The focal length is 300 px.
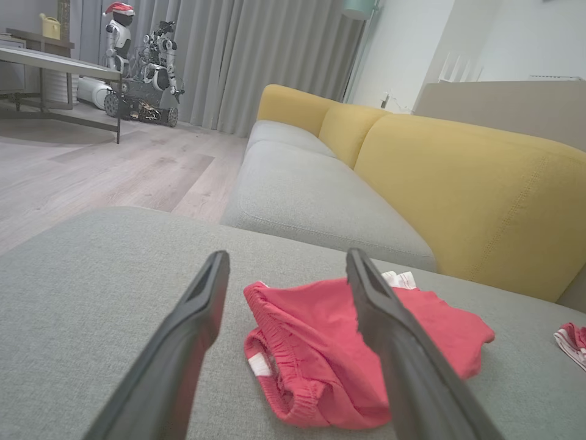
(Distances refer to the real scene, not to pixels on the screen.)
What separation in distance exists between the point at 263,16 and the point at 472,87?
2788 millimetres

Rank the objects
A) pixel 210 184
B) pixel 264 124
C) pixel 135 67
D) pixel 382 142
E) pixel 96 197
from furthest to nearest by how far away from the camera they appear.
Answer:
pixel 135 67
pixel 264 124
pixel 210 184
pixel 382 142
pixel 96 197

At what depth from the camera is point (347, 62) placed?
3581mm

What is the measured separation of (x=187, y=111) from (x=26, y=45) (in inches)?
64.98

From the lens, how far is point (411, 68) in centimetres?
203.2

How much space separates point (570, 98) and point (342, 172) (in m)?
0.783

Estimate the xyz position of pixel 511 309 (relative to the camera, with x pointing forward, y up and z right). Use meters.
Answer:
(0.493, -0.151, 0.367)

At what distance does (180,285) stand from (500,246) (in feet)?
2.376

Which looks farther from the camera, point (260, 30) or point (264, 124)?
point (260, 30)

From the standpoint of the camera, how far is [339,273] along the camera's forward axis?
44.6 centimetres

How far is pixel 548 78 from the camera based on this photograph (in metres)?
1.298

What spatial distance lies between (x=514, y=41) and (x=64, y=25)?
3.471 metres

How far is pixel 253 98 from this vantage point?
3.637 metres

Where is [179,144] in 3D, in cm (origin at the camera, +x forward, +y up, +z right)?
(253.8, 64.2, -96.9)

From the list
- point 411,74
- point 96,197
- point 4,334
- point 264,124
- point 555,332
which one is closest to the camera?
point 4,334

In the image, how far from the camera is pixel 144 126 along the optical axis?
9.190 feet

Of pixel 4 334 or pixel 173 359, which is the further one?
pixel 4 334

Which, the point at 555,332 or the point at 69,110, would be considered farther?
the point at 69,110

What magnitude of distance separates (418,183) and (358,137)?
83.0 centimetres

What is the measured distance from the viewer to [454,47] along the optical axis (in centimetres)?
176.6

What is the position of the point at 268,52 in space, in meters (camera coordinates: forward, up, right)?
(3.475, 1.919, -0.284)

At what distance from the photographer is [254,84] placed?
3.580 metres

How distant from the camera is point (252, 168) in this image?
1.029 metres
